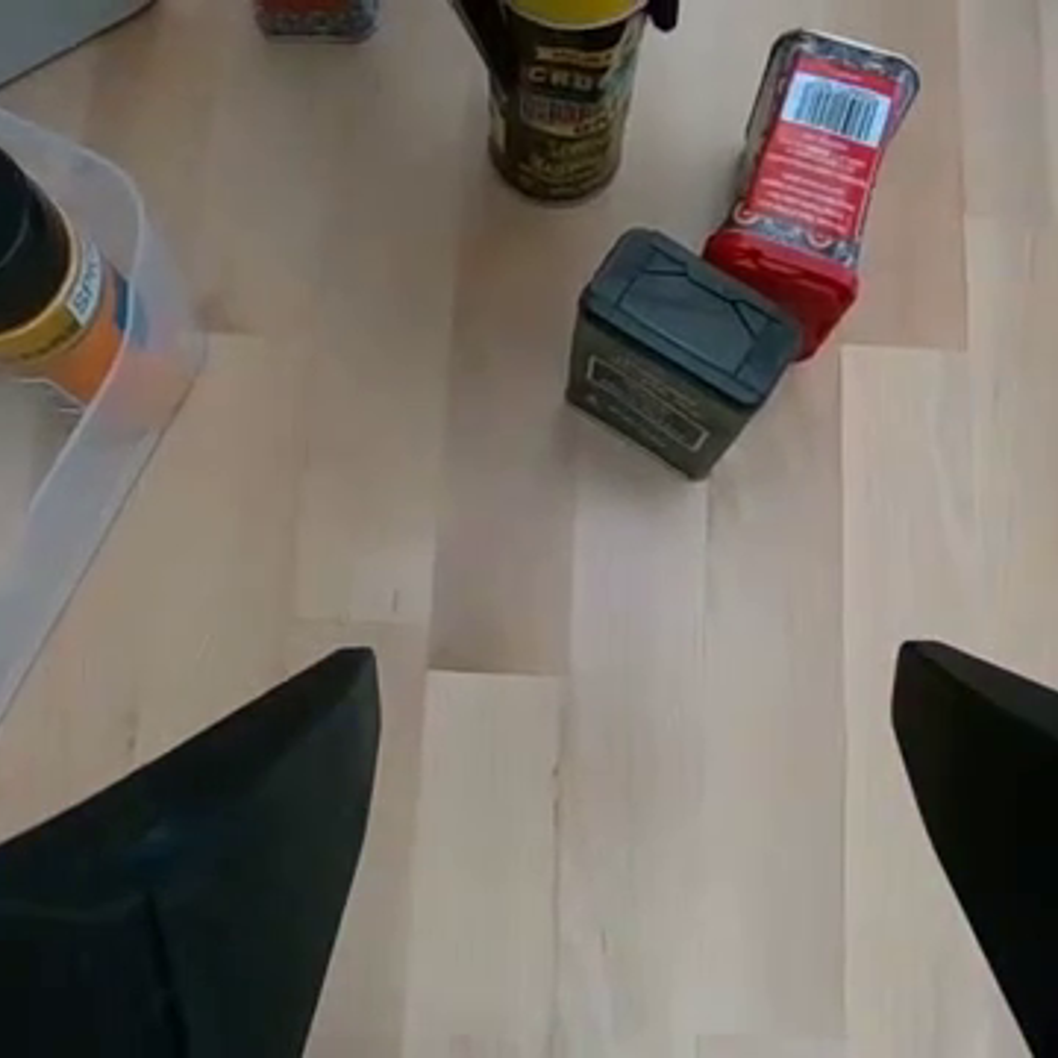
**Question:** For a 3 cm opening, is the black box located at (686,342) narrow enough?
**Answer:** No

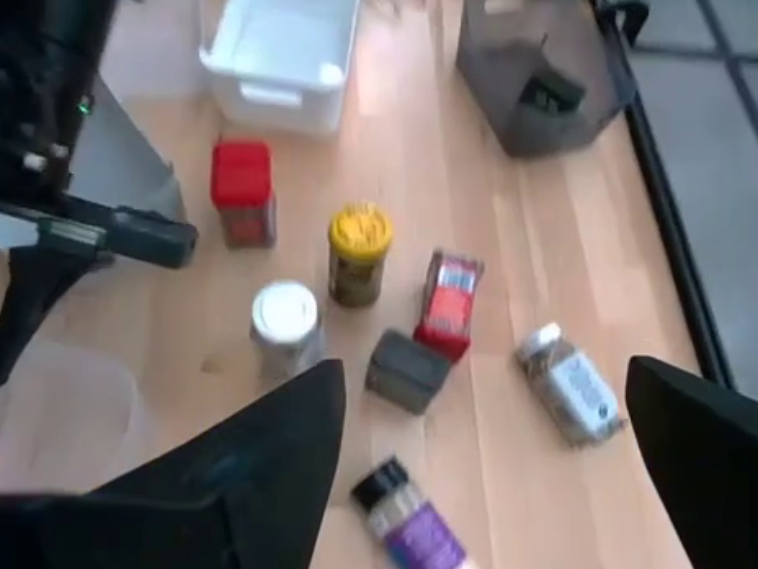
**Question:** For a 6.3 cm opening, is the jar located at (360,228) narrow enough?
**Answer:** Yes

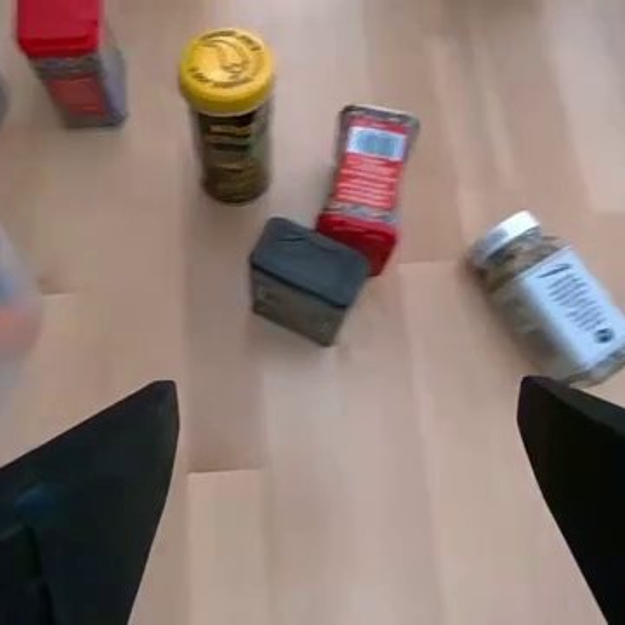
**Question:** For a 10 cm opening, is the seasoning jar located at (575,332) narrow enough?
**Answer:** Yes

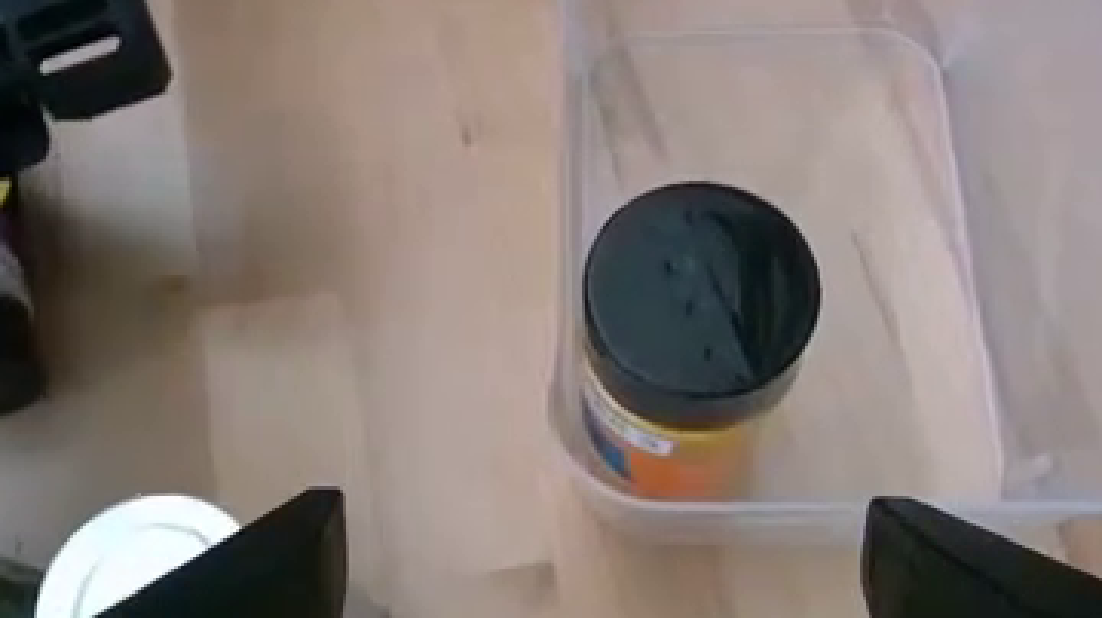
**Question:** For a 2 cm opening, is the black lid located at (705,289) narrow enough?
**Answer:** No

